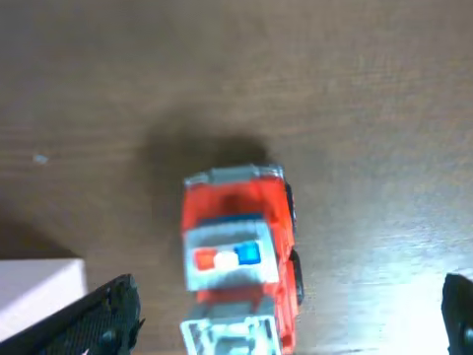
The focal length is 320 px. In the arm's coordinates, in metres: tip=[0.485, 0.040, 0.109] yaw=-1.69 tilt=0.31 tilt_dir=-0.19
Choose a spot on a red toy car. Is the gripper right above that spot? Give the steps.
Red toy car: pixel (241, 261)
Where the gripper would land: (279, 238)
Offset right in the image ≈ -0.016 m
Offset up in the image ≈ -0.007 m
Image right, in the arm's axes = (cos(yaw), sin(yaw)) = (cos(-1.69), sin(-1.69)) = (-0.119, -0.993)
Image up, in the arm's axes = (-sin(yaw), cos(yaw)) = (0.993, -0.119)
Move = offset right * image right + offset up * image up = -0.016 * (-0.119, -0.993) + (-0.007) * (0.993, -0.119) = (-0.005, 0.017) m
Target = tip + move = (0.485, 0.040) + (-0.005, 0.017) = (0.480, 0.057) m
Distance to move = sqrt((-0.005)^2 + 0.017^2) = 0.018 m
Lined up (within 0.02 m)? 0.018 < 0.02, so yes
